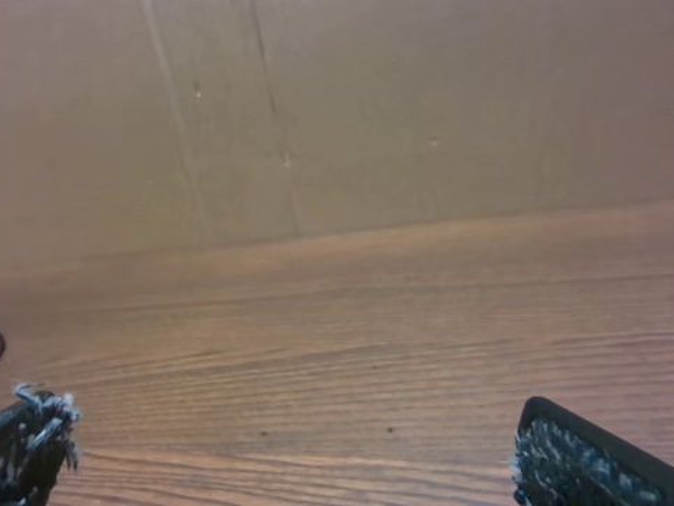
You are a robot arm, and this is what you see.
Question: Check whether the surface at (x=348, y=304) lies at a greater depth than the surface at (x=211, y=449).
Answer: Yes

Question: Tell me the distance from the camera to the surface at (x=97, y=456). Use inches.
Answer: 13.4

Question: depth of the surface at (x=208, y=374)
Use inches.
Answer: 16.1

Question: i need the depth for the surface at (x=223, y=155)
Use inches.
Answer: 24.5

